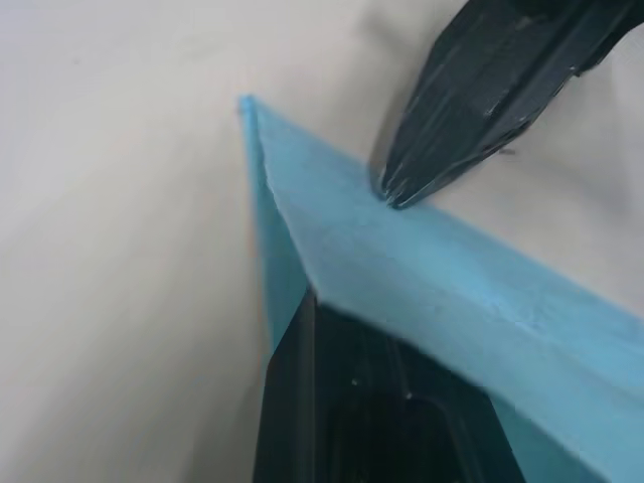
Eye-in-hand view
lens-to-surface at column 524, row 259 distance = 11 cm
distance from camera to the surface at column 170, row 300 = 10 cm
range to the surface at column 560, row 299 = 10 cm
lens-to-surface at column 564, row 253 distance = 11 cm
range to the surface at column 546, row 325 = 10 cm
